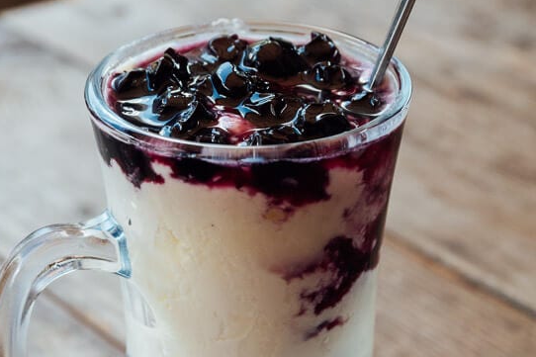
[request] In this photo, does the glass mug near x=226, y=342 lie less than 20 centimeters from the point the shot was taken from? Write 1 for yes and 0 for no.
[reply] 0
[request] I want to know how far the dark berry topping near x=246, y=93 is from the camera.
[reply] 39.9 centimeters
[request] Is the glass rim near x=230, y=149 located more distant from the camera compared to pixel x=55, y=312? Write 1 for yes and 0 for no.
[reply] 0
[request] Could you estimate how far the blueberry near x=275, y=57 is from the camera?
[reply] 40.9 centimeters
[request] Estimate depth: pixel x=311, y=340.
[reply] 40.8 centimeters
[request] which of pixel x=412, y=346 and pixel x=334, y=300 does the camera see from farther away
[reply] Pixel x=412, y=346
